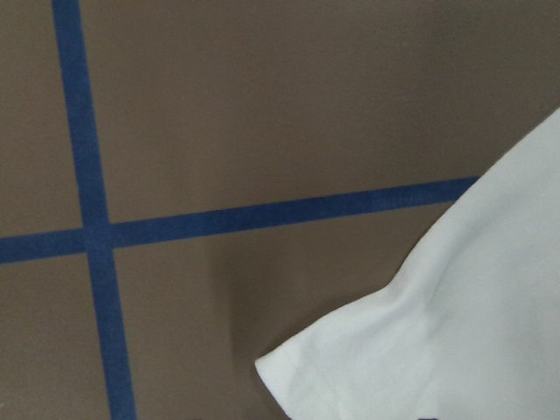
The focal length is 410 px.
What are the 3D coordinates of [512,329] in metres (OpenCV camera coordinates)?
(0.110, 0.055, 0.192)

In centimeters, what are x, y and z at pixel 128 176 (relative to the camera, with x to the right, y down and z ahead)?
(-6.1, -1.4, 16.2)

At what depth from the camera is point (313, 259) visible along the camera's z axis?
6.93 inches

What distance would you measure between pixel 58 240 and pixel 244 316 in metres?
0.080

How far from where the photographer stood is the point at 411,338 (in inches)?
7.19

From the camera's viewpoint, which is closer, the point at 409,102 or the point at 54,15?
the point at 54,15

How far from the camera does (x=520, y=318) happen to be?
192mm

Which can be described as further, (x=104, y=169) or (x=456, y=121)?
(x=456, y=121)

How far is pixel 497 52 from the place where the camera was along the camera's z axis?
0.186m

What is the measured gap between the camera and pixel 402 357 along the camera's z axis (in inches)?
7.19

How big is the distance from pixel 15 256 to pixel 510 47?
23.1cm

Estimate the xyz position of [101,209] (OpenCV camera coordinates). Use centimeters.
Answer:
(-7.1, -0.1, 16.1)

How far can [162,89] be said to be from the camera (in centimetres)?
16.3

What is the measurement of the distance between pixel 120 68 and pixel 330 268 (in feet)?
0.389

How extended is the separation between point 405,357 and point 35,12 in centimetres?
20.8

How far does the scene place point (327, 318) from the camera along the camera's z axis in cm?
17.4

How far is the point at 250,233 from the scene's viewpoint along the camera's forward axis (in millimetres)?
171

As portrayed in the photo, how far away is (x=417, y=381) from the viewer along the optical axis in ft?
0.606

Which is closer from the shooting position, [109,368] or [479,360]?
[109,368]

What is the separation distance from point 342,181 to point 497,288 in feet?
0.293

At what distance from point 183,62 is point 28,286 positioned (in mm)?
107
